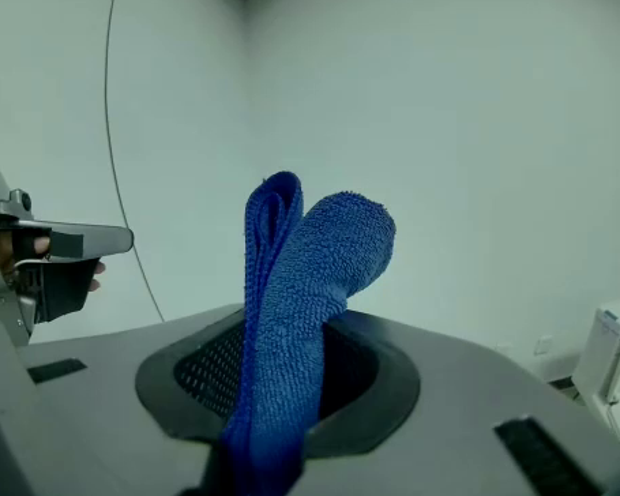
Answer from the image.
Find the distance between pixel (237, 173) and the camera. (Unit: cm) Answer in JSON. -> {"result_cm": 94}
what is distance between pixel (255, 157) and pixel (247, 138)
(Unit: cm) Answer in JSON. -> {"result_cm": 12}
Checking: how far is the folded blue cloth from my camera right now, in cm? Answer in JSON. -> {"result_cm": 8}
